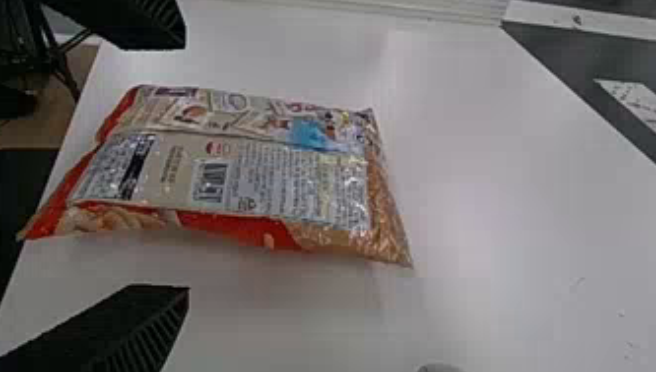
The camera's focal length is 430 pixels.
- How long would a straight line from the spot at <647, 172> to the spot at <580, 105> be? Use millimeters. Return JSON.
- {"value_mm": 130}
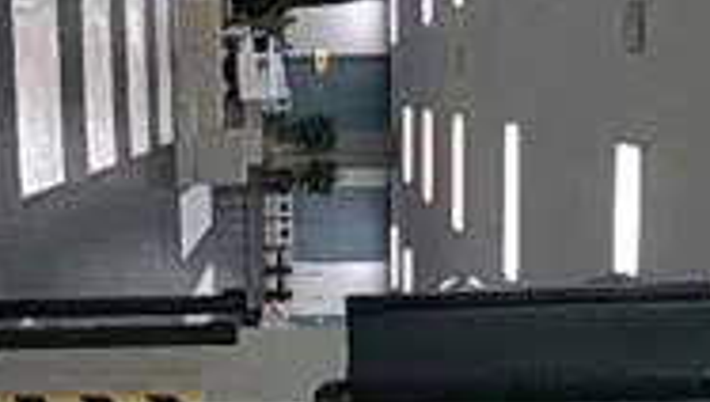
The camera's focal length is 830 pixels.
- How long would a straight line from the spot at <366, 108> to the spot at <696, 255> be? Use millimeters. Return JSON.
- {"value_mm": 11262}
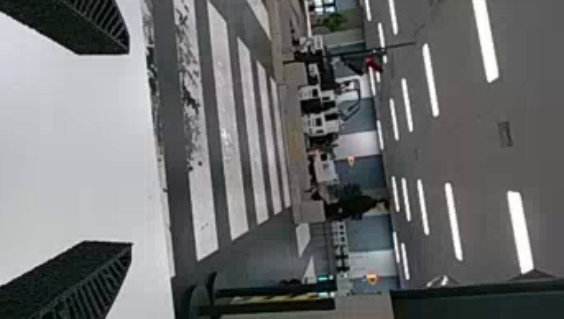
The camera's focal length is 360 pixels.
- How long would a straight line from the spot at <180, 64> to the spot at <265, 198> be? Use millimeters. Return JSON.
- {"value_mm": 2449}
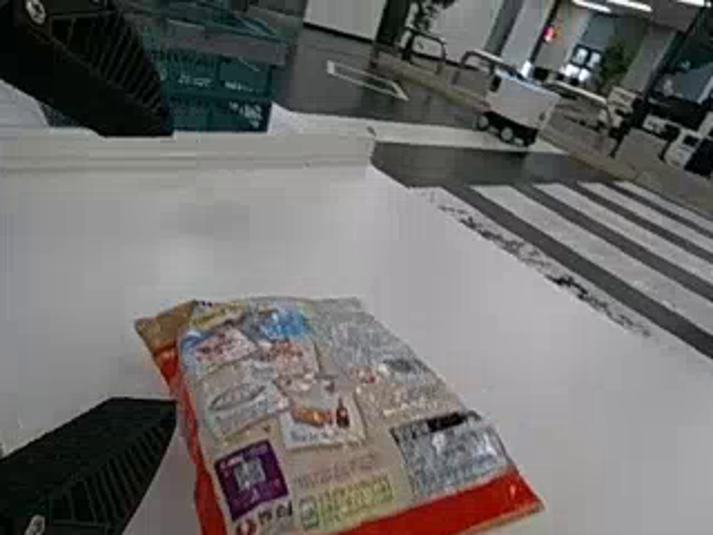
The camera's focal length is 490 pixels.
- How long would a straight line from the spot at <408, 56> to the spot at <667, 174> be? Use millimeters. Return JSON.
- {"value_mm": 4958}
